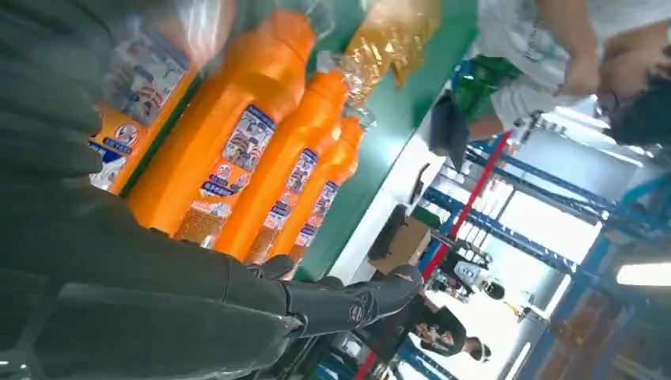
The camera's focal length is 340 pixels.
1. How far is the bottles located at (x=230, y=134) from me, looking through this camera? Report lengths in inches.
The bottles located at (x=230, y=134) sits about 10.9 inches away.
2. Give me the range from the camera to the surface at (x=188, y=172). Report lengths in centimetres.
The surface at (x=188, y=172) sits about 26.6 centimetres away.
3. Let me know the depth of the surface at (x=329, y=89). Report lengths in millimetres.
It's roughly 392 millimetres from the lens.
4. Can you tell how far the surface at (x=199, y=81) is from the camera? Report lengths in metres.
I'd estimate 0.278 metres.
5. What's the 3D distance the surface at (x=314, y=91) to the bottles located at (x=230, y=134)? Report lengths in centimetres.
Roughly 14.0 centimetres.
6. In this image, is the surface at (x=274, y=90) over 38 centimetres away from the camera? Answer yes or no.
no
